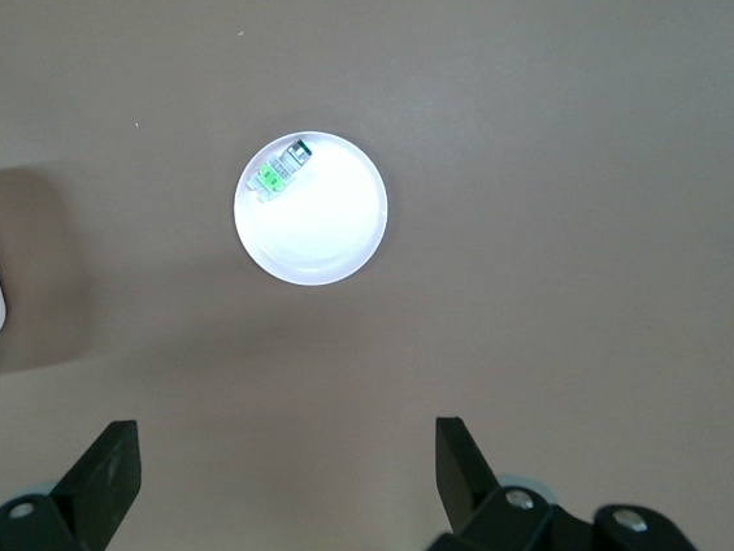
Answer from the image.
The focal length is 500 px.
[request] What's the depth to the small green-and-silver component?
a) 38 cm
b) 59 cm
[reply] b)
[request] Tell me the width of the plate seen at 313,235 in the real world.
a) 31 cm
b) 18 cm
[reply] b)
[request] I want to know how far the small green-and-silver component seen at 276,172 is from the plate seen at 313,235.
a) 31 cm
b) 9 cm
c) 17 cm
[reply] b)
